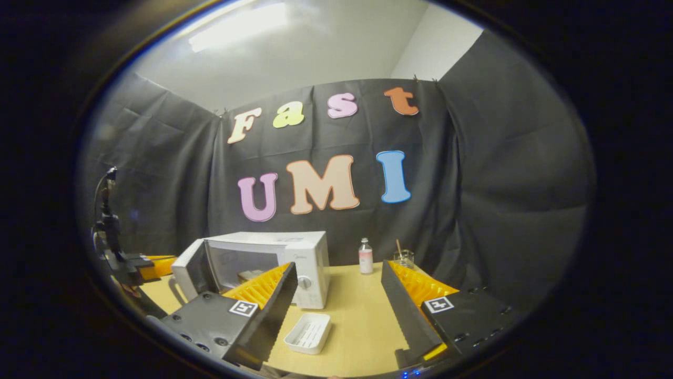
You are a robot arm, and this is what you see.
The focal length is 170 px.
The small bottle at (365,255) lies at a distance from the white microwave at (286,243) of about forty centimetres.
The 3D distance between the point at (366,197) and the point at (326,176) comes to twenty-four centimetres.
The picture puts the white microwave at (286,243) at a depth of forty-six centimetres.
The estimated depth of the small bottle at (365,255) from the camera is seventy centimetres.
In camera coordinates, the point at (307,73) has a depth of one hundred six centimetres.
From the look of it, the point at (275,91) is one hundred four centimetres from the camera.
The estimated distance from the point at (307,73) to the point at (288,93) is thirty-two centimetres.
